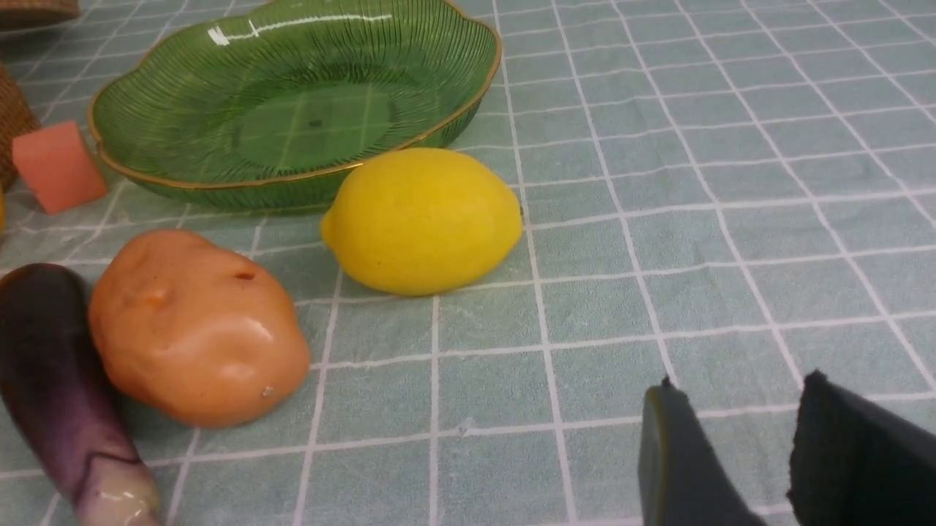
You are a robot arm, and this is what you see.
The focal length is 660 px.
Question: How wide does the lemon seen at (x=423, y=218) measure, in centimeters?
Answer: 9.0 centimeters

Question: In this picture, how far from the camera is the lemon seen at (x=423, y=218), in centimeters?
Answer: 27.6 centimeters

